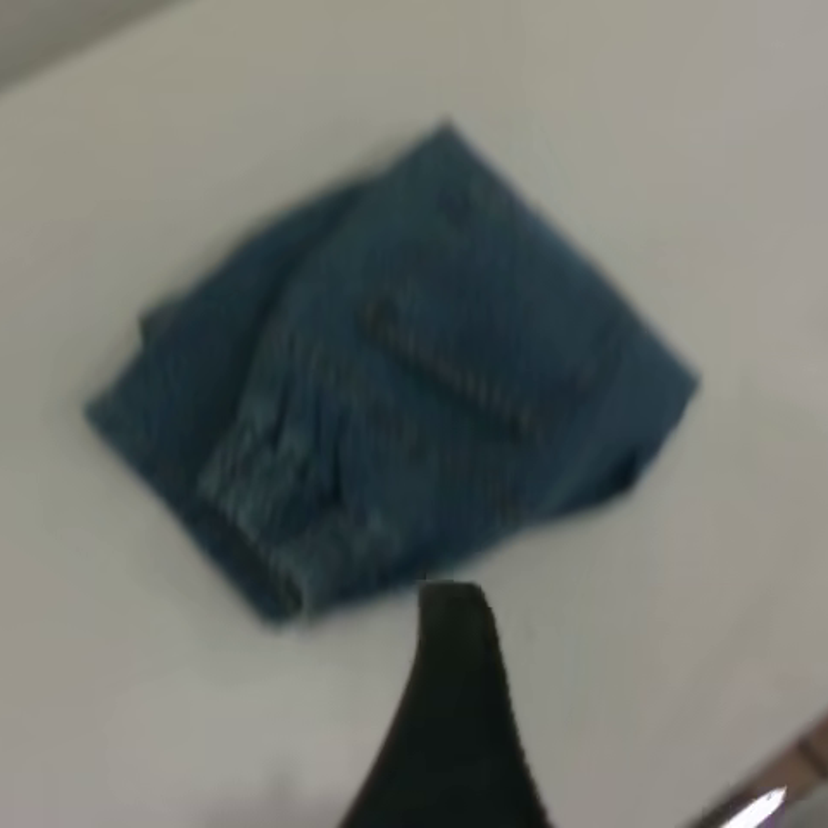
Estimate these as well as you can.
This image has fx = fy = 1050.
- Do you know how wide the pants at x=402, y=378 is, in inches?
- 10.4 inches.
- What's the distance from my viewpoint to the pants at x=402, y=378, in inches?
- 21.7 inches.
